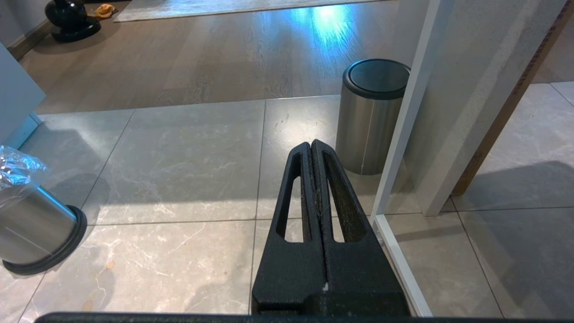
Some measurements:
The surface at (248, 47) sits 1.54 metres from the camera.
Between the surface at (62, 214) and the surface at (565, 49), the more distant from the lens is the surface at (565, 49).
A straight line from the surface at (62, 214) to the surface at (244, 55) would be 1.07 metres long.
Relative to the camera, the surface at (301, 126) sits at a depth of 1.12 metres.
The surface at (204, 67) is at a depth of 1.44 metres.
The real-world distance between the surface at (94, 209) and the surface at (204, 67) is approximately 0.84 metres.
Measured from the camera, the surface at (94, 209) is 0.93 metres away.
